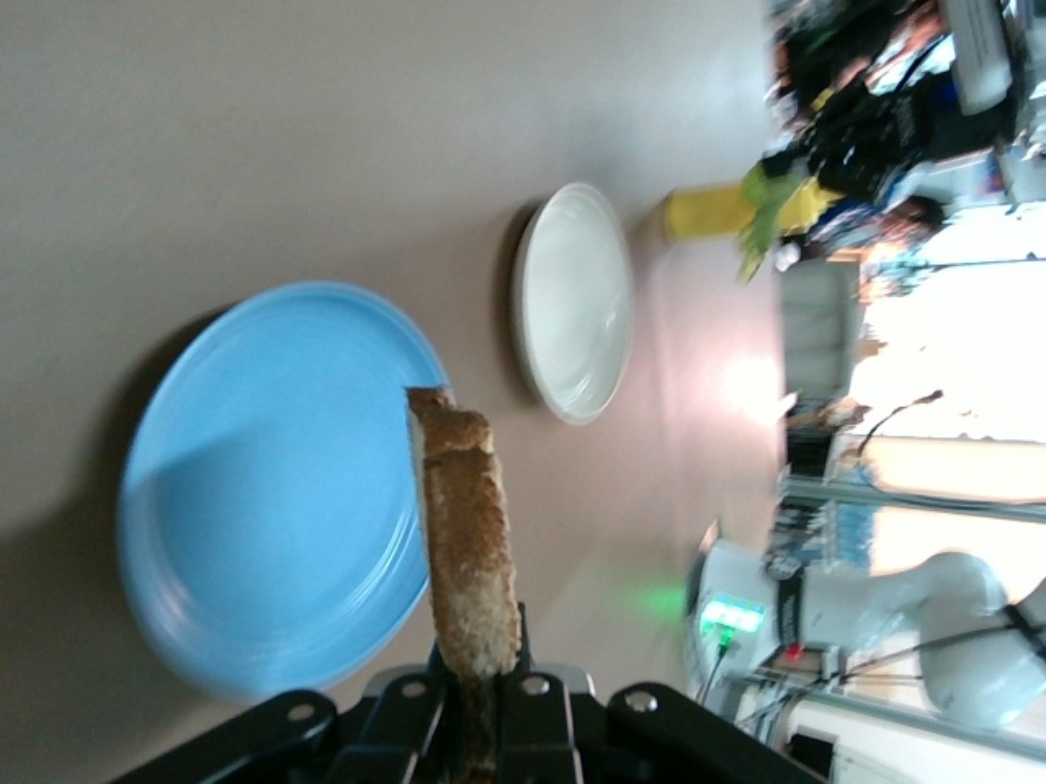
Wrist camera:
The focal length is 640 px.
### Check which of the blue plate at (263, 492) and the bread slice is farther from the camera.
blue plate

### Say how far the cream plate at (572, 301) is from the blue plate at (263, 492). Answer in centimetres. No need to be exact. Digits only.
36

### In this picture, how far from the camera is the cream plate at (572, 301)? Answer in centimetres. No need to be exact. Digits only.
59

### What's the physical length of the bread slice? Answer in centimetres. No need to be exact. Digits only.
6

